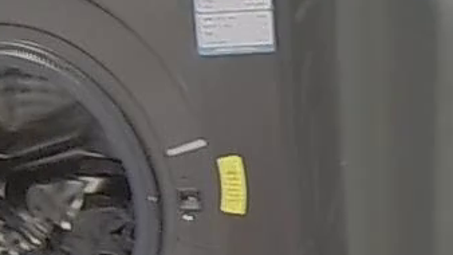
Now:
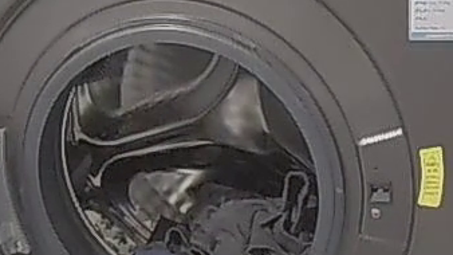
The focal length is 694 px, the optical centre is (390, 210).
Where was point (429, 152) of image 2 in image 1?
[228, 161]
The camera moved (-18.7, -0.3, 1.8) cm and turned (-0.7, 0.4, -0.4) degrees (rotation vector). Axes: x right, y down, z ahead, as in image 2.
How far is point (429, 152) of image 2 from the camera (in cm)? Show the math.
Same point in image 1: (228, 161)
Lens distortion: small
Corrected for the turn = (228, 161) rotated by (0.7, -0.4, 0.4) degrees = (223, 151)
Shift in x = 223 - 429 = -206 px
Pixels from centre = 223 - 390 = -167 px
Depth = (focal length × move right - pixels from centre × move ahead) / shift = (694 × (-18.7) - (-167) × 1.8) / (-206) = (-12977.8 - (-300.6)) / (-206) = -12677.2 / (-206) = 61.5 cm
